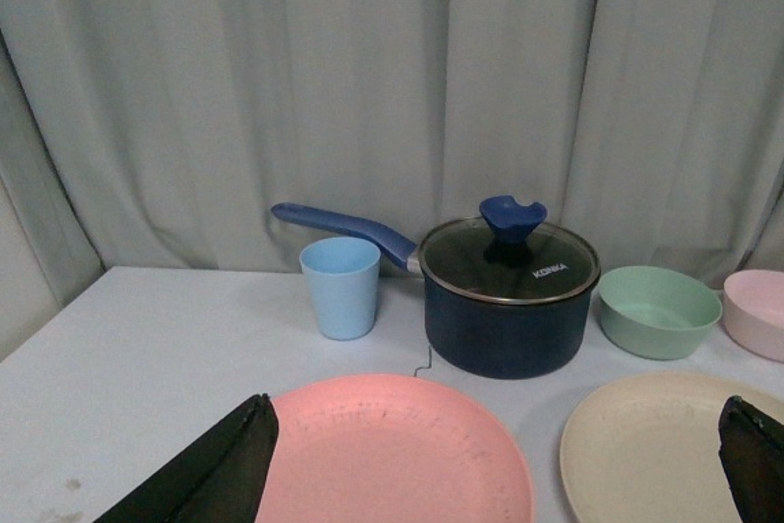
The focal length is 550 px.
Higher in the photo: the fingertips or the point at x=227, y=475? The fingertips.
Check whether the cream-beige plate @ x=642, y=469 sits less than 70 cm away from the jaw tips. Yes.
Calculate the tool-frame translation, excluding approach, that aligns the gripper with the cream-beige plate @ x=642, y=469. 14.6 cm to the right / 25.4 cm down.
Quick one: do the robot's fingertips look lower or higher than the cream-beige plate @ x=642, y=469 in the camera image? Higher.
